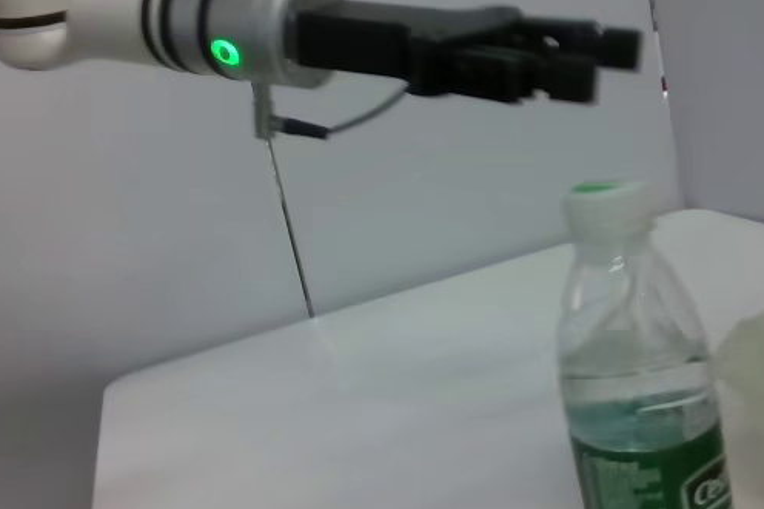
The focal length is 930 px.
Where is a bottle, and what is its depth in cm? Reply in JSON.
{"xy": [636, 380], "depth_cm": 35.3}
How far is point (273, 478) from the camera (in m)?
0.576
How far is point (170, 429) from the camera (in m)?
0.686
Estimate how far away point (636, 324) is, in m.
0.353
